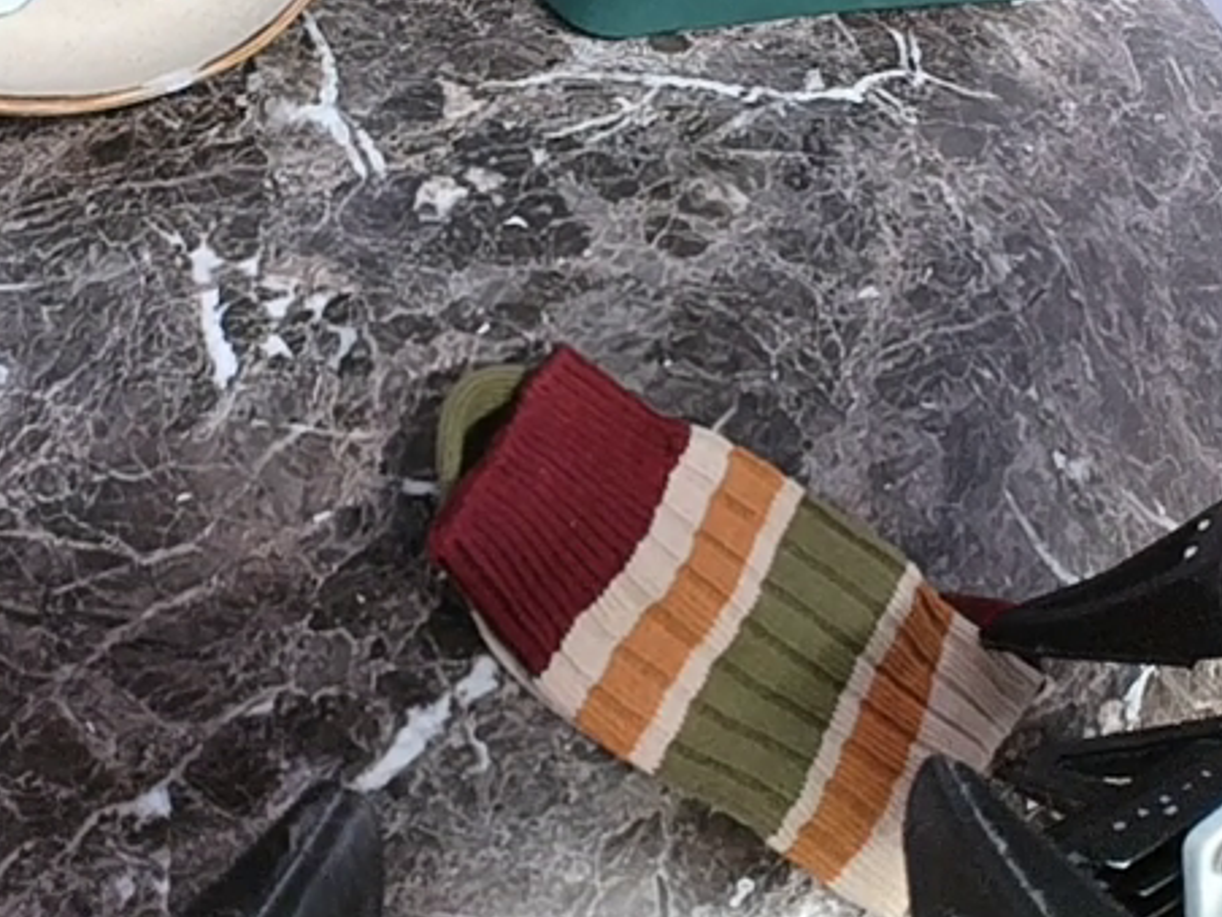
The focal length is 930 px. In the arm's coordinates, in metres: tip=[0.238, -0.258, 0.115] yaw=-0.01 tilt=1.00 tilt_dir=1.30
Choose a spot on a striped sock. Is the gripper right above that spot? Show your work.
Striped sock: at (690, 609)
Going straight down, the gripper lands at: (455, 818)
Error right in the picture ≈ 0.051 m
Error up in the picture ≈ 0.048 m
Picture right, in the arm's axes = (cos(yaw), sin(yaw)) = (cos(-0.01), sin(-0.01)) = (1.000, -0.010)
Picture up, in the arm's axes = (-sin(yaw), cos(yaw)) = (0.010, 1.000)
Move = error right × picture right + error up × picture up = 0.051 × (1.000, -0.010) + 0.048 × (0.010, 1.000) = (0.051, 0.047) m
New position = tip + move = (0.238, -0.258) + (0.051, 0.047) = (0.289, -0.211) m
Length of the move = √(0.051² + 0.047²) = 0.069 m
Lined up (within 0.02 m)? 0.069 ≥ 0.02, so no
